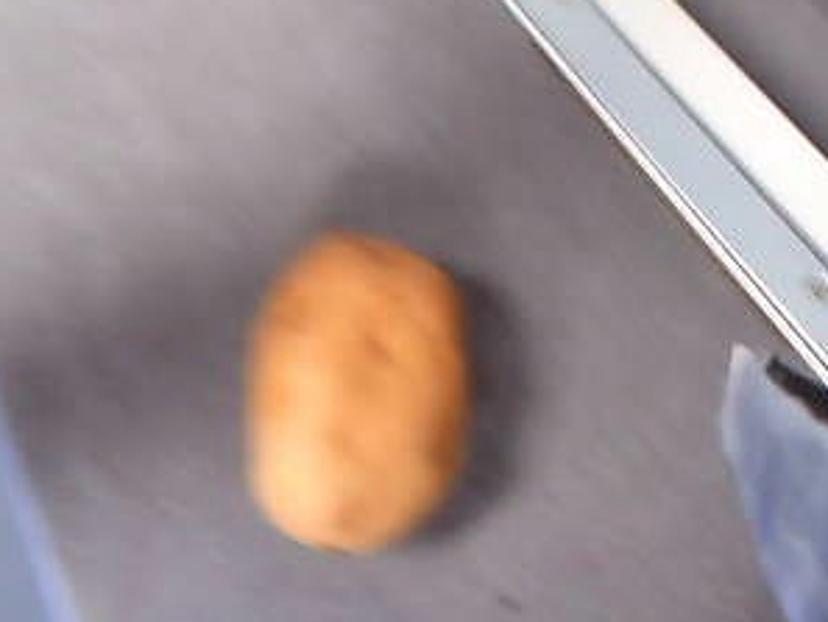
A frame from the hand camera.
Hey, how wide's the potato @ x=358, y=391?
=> approx. 69 mm
